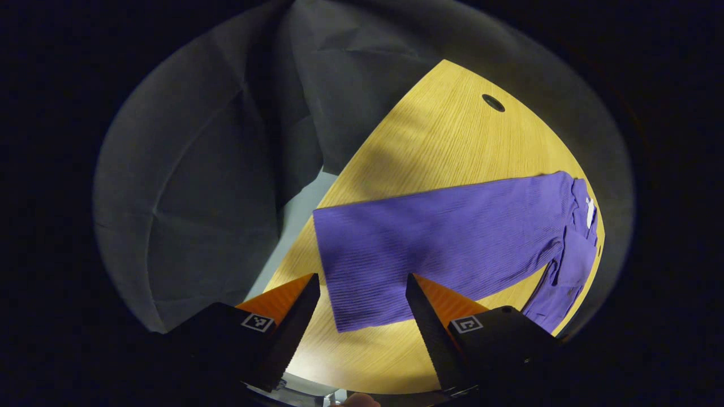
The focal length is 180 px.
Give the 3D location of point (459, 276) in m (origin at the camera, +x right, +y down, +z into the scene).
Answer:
(0.104, 0.082, 0.161)

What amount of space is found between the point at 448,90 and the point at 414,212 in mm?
277

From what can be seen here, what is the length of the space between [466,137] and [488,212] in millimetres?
122

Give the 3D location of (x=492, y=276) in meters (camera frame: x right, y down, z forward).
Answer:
(0.156, 0.092, 0.159)

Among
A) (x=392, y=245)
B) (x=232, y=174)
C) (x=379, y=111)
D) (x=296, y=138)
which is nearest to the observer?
(x=392, y=245)

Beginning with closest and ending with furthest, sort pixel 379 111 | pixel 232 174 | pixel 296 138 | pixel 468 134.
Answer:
1. pixel 468 134
2. pixel 232 174
3. pixel 379 111
4. pixel 296 138

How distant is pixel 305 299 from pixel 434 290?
92mm

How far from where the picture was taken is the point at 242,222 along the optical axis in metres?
0.516

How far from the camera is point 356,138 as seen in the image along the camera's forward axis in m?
0.685

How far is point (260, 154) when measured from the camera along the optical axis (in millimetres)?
520

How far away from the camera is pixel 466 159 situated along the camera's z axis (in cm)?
19.7

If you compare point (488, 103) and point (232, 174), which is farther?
point (232, 174)

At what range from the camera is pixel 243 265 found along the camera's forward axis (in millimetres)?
584

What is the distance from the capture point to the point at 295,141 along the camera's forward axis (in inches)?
25.69

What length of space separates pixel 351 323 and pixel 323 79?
2.227 ft

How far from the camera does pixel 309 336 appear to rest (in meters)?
0.143

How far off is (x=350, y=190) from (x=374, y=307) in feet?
0.439

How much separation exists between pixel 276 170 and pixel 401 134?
23.42 inches

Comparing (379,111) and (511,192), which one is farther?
(379,111)

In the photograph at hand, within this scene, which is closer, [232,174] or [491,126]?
[491,126]

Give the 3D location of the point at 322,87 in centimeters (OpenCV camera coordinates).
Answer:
(-12.9, -45.9, 47.0)

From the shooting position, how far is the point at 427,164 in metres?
0.192

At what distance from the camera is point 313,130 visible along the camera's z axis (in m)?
0.672
